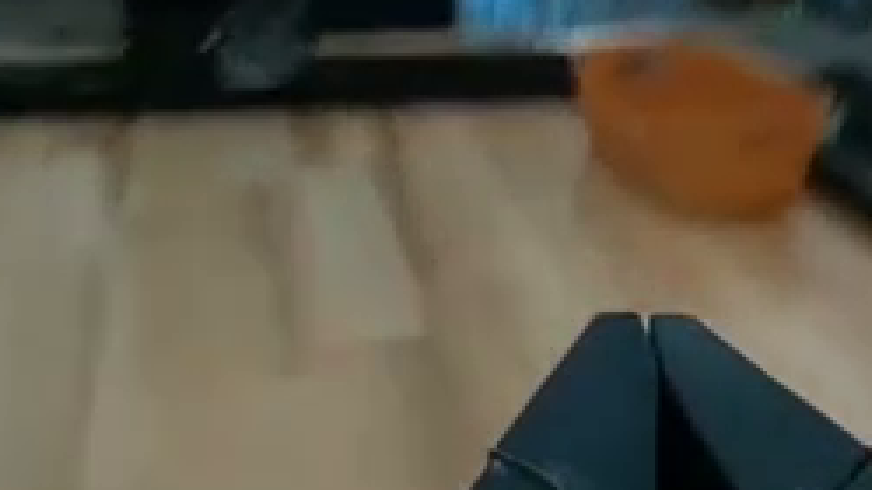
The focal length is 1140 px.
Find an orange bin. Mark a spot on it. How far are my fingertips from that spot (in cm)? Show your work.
Where the fingertips would meet: at (636, 366), depth ≈ 10.9 cm
Orange bin: at (705, 124), depth ≈ 58.7 cm
Ahead = object depth - fingertip depth = 58.7 - 10.9 = 47.8 cm
Right of the fingertips ≈ 8.2 cm
Down from the fingertips ≈ -4.3 cm
Total distance = sqrt(ahead^2 + right^2 + down^2) = sqrt(47.8^2 + 8.2^2 + (-4.3)^2) = 48.7 cm
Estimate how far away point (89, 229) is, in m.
0.556
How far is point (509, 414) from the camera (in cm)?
42.7
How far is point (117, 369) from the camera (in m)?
0.441
